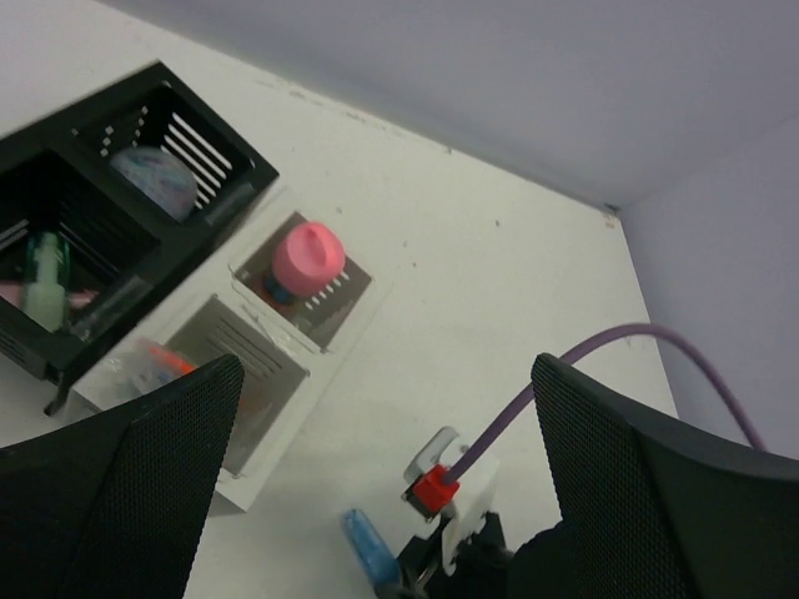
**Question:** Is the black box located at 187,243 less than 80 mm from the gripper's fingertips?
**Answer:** no

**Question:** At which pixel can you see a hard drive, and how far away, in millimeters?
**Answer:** no hard drive in view

